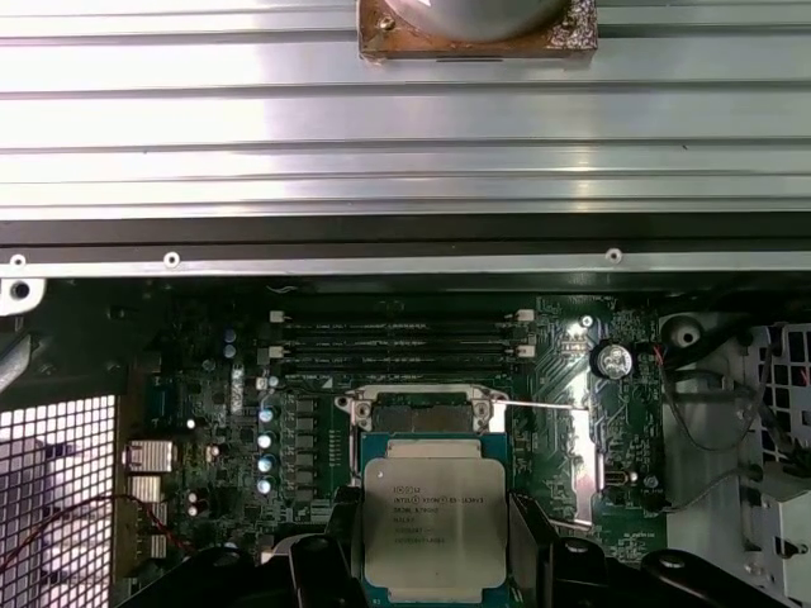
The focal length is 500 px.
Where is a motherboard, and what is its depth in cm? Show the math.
Position in the image: (260, 402)
Opposite edges: (143, 424), (660, 427)
Apparent size = √((660 − 143)² + (427 − 424)²) = 517 px
Physical size ≈ 30.5 cm
Depth = focal length × physical size / apparent size = 500 × 30.5 / 517 = 29.5 cm
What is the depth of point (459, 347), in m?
0.299
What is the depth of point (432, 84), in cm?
33.4
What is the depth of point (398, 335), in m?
0.301
